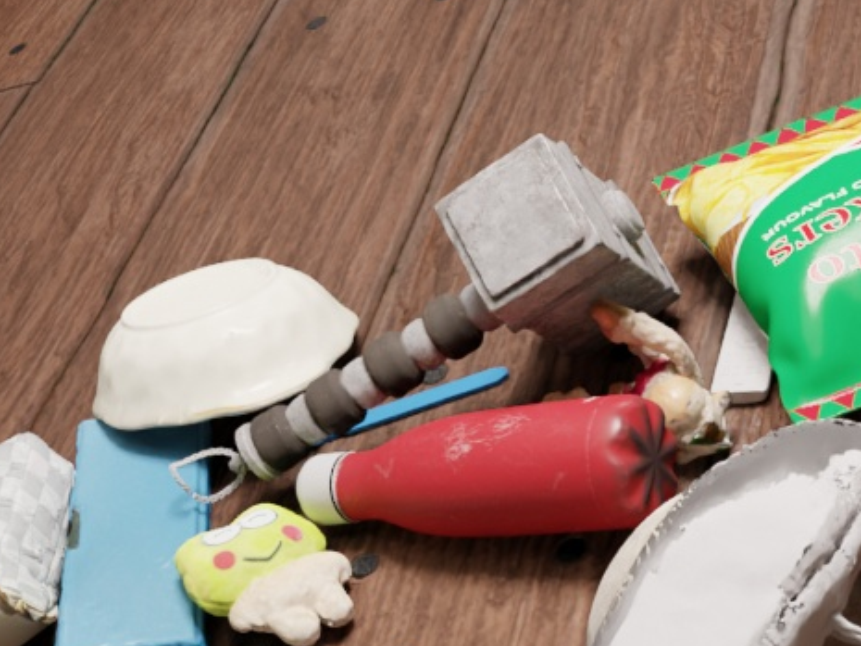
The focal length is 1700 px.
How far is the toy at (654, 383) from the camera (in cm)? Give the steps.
Opposite edges: (612, 303), (715, 455)
Real size ≈ 10.6 cm
Size in the image = sqrt((715 - 612)^2 + (455 - 303)^2) = 184 px
Depth = focal length * real size / size in the image = 1700 * 10.6 / 184 = 97.9 cm
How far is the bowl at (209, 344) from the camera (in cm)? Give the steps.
Opposite edges: (97, 366), (358, 315)
Real size ≈ 18.1 cm
Size in the image = sqrt((358 - 97)^2 + (366 - 315)^2) = 266 px
Depth = focal length * real size / size in the image = 1700 * 18.1 / 266 = 115.7 cm
